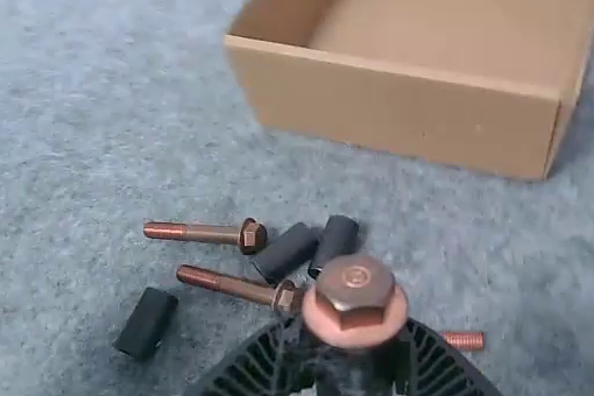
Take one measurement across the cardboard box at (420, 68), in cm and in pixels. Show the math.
True size ≈ 18.8 cm
Edges: (233, 68), (586, 68)
Size in the image = 586 - 233 = 353 px
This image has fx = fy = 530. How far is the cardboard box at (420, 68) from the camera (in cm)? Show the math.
Depth = focal length * true size / size in the image = 530 * 18.8 / 353 = 28.2 cm
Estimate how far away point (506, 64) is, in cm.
34.5
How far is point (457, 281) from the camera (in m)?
0.273
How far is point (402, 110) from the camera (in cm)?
27.9
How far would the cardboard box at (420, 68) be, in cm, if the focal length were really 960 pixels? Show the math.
Depth = focal length * true size / size in the image = 960 * 18.8 / 353 = 51.1 cm
